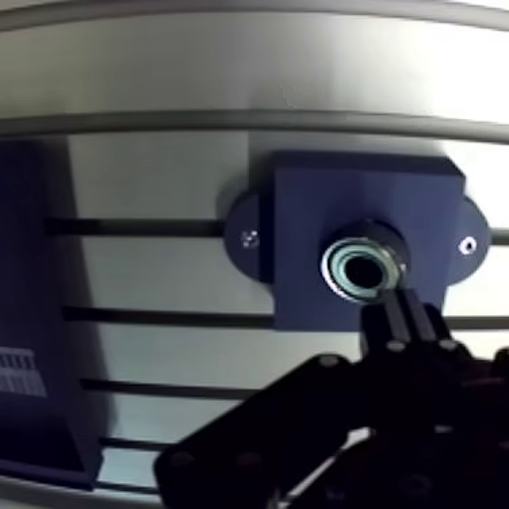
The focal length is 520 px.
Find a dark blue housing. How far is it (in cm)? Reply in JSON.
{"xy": [317, 203], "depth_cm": 20.0}
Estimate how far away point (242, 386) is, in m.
0.28
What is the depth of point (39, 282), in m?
0.23
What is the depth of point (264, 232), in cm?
22.1
